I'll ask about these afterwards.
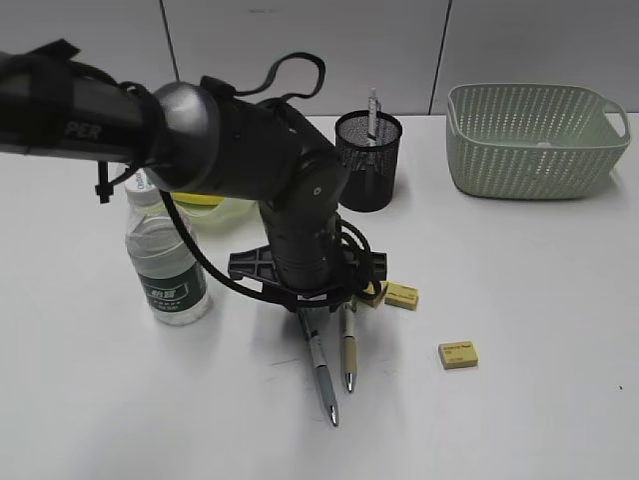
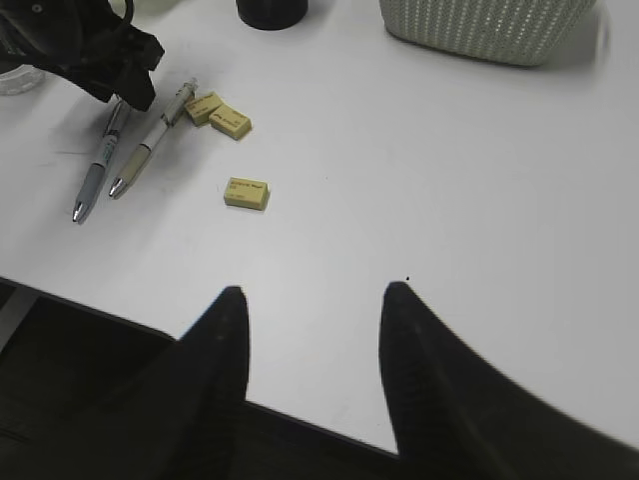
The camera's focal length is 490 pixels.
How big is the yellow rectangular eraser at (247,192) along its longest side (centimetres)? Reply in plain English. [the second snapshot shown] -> Estimated 3.4 cm.
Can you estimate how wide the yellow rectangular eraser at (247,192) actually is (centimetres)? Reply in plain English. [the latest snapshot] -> I'd put it at 2.3 cm.
